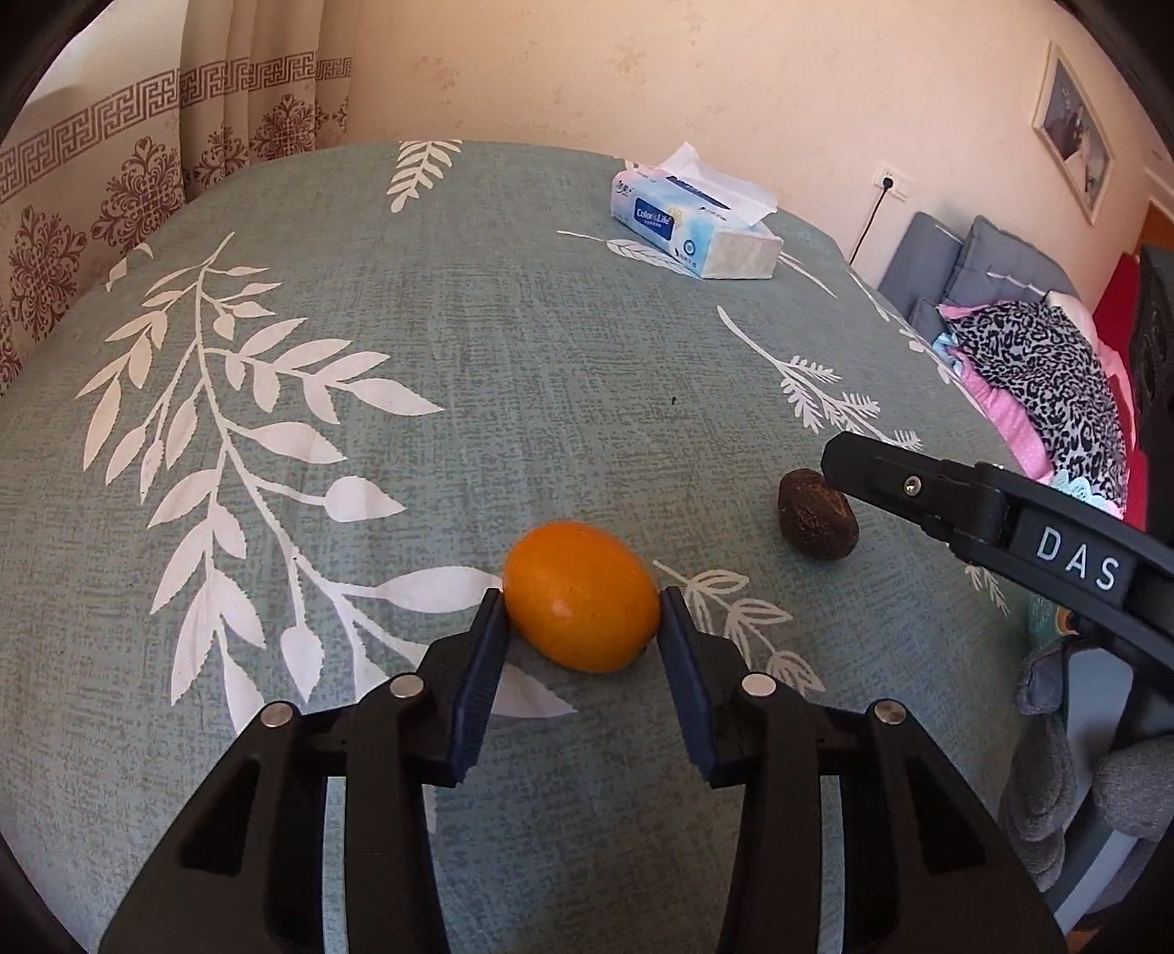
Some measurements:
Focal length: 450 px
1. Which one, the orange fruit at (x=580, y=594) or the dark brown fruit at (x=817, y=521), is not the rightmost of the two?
the orange fruit
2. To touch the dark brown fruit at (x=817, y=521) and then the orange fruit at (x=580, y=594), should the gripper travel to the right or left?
left
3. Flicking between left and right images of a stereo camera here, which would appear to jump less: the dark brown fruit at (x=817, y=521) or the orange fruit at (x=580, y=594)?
the dark brown fruit
